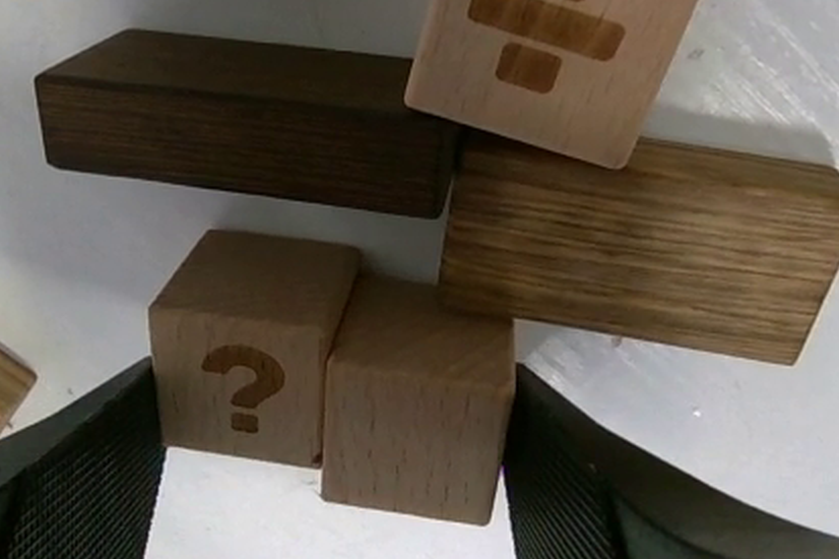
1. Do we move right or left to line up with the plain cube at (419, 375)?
right
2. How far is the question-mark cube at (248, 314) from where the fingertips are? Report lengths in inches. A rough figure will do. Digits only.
1
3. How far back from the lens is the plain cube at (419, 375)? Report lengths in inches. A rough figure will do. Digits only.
5
